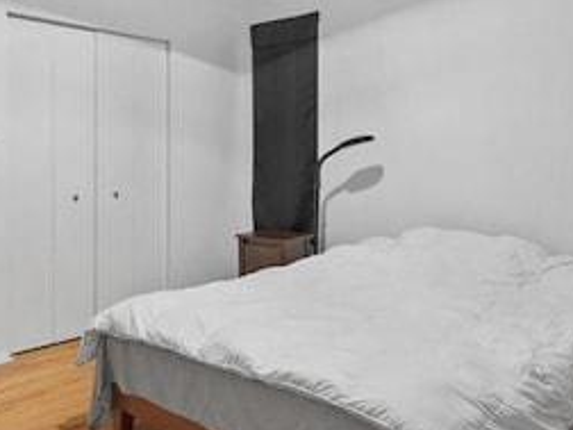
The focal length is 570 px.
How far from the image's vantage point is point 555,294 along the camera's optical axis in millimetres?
2459

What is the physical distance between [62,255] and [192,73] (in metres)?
1.60

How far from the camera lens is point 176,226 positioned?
4205 millimetres

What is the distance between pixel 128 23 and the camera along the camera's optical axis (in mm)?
3655

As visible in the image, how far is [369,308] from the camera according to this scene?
236cm

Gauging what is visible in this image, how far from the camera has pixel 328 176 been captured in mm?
3995

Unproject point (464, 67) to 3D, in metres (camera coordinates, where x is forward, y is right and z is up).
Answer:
(3.30, 1.01, 0.87)

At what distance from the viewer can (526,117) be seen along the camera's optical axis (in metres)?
3.12

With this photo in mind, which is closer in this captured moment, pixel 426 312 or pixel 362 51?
pixel 426 312

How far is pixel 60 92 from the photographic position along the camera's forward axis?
336cm

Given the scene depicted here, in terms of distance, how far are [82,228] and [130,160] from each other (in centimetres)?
57

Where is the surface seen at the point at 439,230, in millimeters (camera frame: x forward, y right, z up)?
(3195, 811, -63)

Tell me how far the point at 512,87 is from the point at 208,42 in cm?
219

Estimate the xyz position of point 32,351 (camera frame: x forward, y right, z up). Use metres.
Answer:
(3.38, -1.52, -0.79)

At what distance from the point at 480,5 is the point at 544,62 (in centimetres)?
49

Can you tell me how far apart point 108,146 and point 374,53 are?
1.84 meters

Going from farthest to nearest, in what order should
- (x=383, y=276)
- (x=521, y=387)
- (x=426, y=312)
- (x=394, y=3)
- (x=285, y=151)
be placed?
(x=285, y=151)
(x=394, y=3)
(x=383, y=276)
(x=426, y=312)
(x=521, y=387)

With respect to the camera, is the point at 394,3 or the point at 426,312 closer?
the point at 426,312

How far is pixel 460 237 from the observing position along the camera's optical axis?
10.1ft

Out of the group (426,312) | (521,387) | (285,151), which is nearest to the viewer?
(521,387)

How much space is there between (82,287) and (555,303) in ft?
8.79

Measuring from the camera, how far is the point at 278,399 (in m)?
1.75
